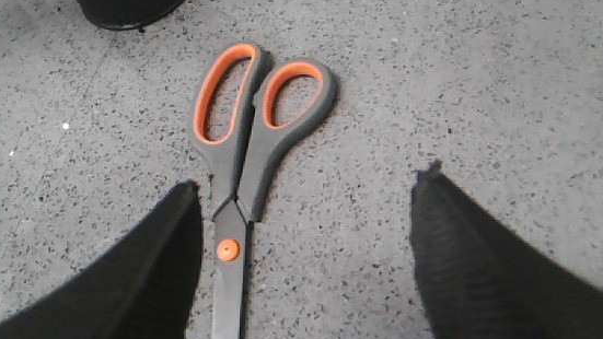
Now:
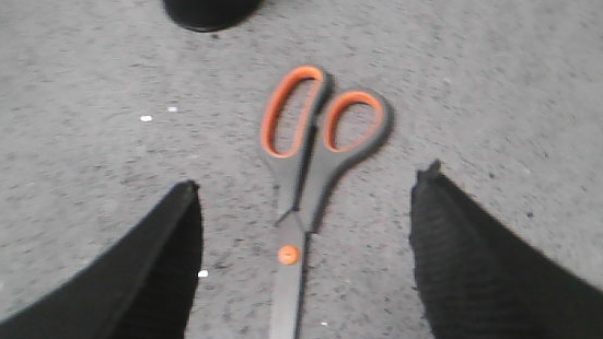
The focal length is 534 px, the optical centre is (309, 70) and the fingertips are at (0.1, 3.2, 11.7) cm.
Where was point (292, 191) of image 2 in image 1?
[229, 180]
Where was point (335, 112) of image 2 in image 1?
[273, 87]
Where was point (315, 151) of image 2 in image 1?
[254, 132]
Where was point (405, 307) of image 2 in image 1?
[366, 289]
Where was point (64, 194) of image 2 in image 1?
out of view
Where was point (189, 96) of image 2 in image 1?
[114, 96]
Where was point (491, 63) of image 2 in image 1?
[439, 17]
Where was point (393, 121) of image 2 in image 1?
[338, 90]
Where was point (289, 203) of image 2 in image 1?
[226, 193]
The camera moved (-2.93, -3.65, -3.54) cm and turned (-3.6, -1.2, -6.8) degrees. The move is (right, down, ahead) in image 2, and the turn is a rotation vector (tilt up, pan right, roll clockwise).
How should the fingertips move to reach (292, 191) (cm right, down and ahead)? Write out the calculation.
Match in image 1: (229, 180)
Lens distortion: small
Corrected for the turn = (229, 180) rotated by (3.6, 1.2, 6.8) degrees = (231, 136)
Shift in x = 231 - 292 = -61 px
Pixels from centre = 231 - 309 = -78 px
Depth = (focal length * move right - pixels from centre * move ahead) / shift = (534 * (-2.93) - (-78) * (-3.54)) / (-61) = (-1564.62 - 276.12) / (-61) = -1840.74 / (-61) = 30.2 cm
Right of the camera = (x - centre x) * depth / focal length = (292 - 309) * 30.2 / 534 = -1.0 cm
Down from the camera = (y - centre y) * depth / focal length = (191 - 70) * 30.2 / 534 = 6.8 cm
From the fingertips = (right, down, depth) - fingertips = (-1.0, 6.8, 30.2) - (0.1, 3.2, 11.7) = (-1.1, 3.6, 18.5) cm
Between the fingers? no
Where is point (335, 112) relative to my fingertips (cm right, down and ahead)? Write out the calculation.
Match in image 1: (273, 87)
Lens distortion: small
Corrected for the turn = (273, 87) rotated by (3.6, 1.2, 6.8) degrees = (284, 50)
Shift in y = 50 - 112 = -62 px
Pixels from centre = 50 - 70 = -20 px
Depth = (focal length * move down - pixels from centre * move ahead) / shift = (534 * (-3.65) - (-20) * (-3.54)) / (-62) = (-1949.1 - 70.8) / (-62) = -2019.9 / (-62) = 32.6 cm
Right of the camera = (x - centre x) * depth / focal length = (335 - 309) * 32.6 / 534 = 1.6 cm
Down from the camera = (y - centre y) * depth / focal length = (112 - 70) * 32.6 / 534 = 2.6 cm
From the fingertips = (right, down, depth) - fingertips = (1.6, 2.6, 32.6) - (0.1, 3.2, 11.7) = (1.5, -0.6, 20.9) cm
Between the fingers? no
